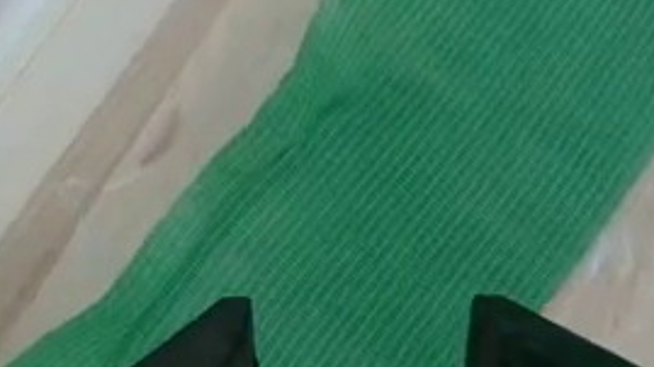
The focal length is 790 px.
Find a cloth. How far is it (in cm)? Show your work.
Position in the image: (504, 71)
Endpoints: (307, 33), (595, 237)
Size in pixels = sqrt((595 - 307)^2 + (237 - 33)^2) = 353 px
Real size: about 9.5 cm
Depth = focal length * real size / size in pixels = 790 * 9.5 / 353 = 21.3 cm
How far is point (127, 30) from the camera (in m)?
0.22
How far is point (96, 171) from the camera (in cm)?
20.9
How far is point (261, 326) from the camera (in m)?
0.20
